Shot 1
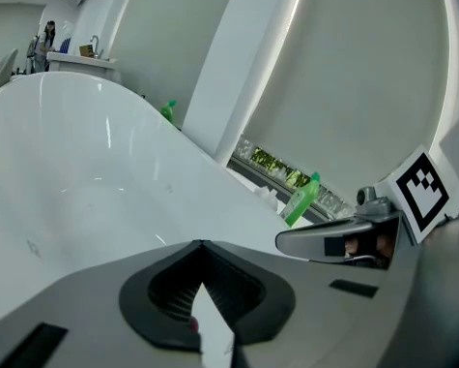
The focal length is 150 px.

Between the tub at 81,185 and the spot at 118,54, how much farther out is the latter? ~29.0 centimeters
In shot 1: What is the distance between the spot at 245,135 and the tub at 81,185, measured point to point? ~85.2 centimeters
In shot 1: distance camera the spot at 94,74 ~53.9 centimeters
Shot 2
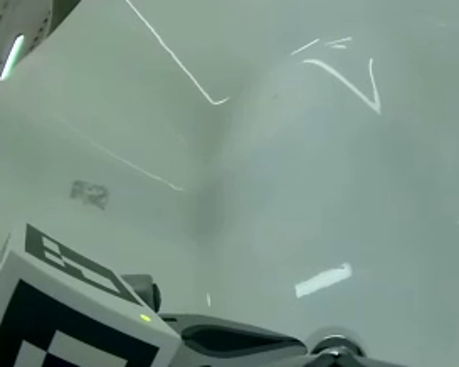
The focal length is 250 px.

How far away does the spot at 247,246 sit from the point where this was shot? ~36.4 centimeters
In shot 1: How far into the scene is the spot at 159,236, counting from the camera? ~57.2 centimeters
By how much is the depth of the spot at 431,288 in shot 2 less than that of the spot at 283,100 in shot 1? 38.6 centimeters
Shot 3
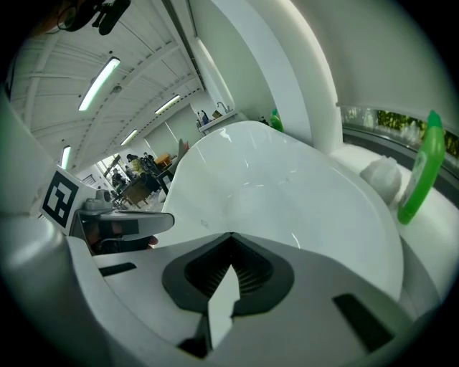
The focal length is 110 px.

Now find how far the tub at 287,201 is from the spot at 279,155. ~26.2 centimeters
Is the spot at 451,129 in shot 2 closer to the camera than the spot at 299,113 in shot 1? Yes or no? Yes
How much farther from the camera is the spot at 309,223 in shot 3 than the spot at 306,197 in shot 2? 7.5 centimeters
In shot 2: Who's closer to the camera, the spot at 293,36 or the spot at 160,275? The spot at 160,275
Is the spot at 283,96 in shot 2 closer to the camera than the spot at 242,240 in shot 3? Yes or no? No
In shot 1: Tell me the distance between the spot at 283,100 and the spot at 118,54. ~150.4 centimeters
